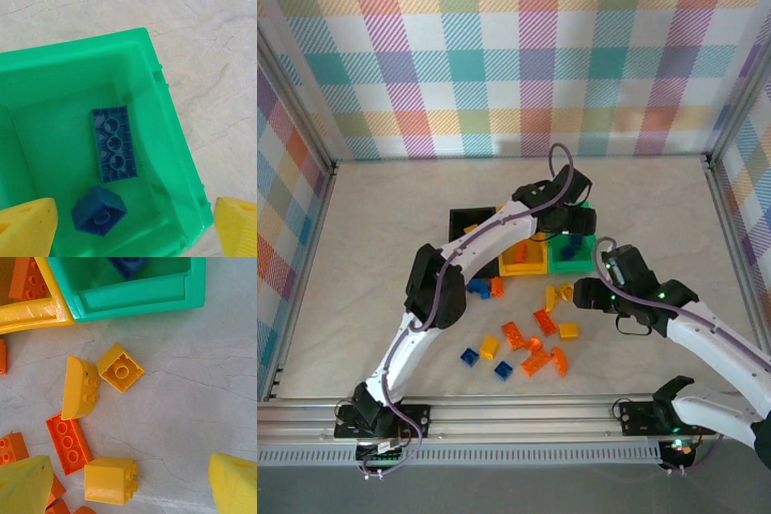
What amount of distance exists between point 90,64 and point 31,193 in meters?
0.107

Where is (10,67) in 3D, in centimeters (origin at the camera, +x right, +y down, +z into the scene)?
(-6.5, -3.3, 11.6)

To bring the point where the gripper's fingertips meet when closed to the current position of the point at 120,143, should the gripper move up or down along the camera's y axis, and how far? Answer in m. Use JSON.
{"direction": "up", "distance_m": 0.023}

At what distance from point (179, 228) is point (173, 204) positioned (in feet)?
0.070

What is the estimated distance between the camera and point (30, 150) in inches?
7.16

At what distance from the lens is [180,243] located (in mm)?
169

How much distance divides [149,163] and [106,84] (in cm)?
8.6

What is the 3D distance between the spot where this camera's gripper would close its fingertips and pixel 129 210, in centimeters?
11.7

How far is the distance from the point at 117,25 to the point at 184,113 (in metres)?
0.117

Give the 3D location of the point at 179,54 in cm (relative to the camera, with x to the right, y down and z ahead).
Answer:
(5.8, -8.3, 23.5)

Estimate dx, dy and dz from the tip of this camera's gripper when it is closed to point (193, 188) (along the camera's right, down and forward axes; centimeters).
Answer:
(4.1, 0.5, 4.8)

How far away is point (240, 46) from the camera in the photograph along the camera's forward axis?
0.851 feet

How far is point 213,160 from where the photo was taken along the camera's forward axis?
23.4 cm

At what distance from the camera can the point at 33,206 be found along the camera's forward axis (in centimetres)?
8.0

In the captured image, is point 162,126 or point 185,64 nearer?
point 162,126

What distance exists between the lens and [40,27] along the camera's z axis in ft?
0.651

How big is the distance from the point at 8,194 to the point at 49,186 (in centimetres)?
7.2

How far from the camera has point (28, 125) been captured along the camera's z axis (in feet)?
0.604

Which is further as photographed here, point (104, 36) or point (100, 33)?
point (100, 33)

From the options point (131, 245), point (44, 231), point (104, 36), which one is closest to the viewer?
point (44, 231)

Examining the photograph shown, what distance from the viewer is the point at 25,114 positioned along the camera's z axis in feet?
0.605

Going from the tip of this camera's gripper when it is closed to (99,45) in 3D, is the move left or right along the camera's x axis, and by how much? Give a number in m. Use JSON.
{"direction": "left", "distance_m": 0.021}

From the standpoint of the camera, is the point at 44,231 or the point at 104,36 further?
the point at 104,36

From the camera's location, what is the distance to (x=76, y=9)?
20.9 centimetres

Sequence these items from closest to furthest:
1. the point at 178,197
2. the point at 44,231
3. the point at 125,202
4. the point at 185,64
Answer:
the point at 44,231 < the point at 178,197 < the point at 125,202 < the point at 185,64

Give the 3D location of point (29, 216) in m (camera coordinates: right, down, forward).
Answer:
(-0.034, 0.030, 0.072)
